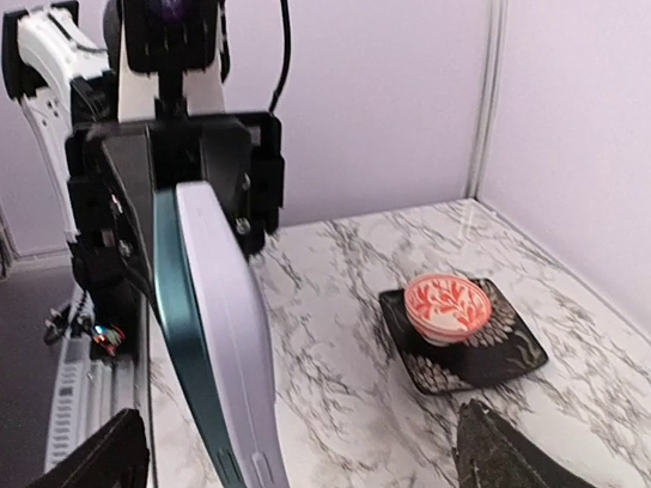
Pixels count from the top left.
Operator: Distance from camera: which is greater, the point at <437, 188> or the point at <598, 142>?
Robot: The point at <437, 188>.
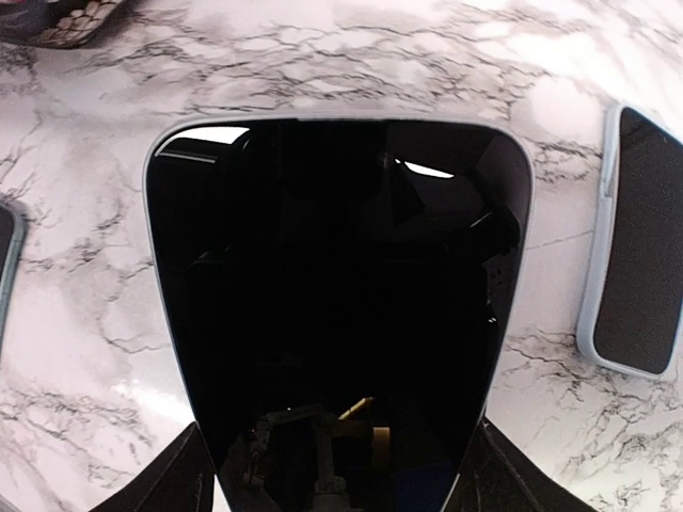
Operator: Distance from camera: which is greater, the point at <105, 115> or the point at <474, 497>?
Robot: The point at <105, 115>.
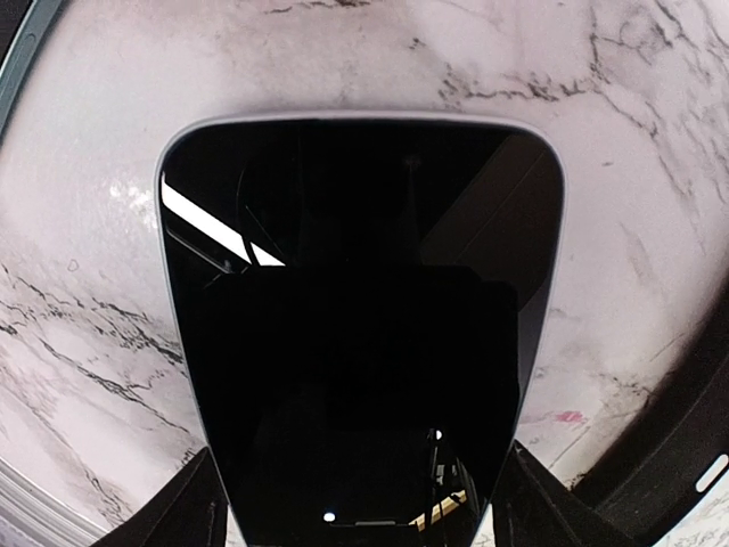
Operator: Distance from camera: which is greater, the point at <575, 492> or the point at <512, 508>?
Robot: The point at <575, 492>.
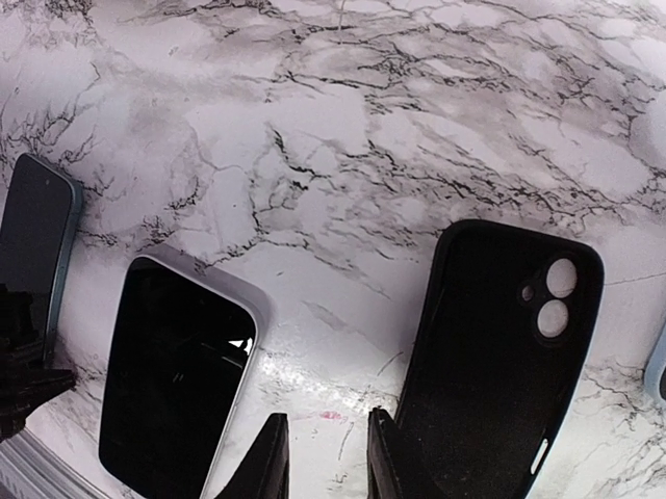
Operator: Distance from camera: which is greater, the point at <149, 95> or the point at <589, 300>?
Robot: The point at <149, 95>.
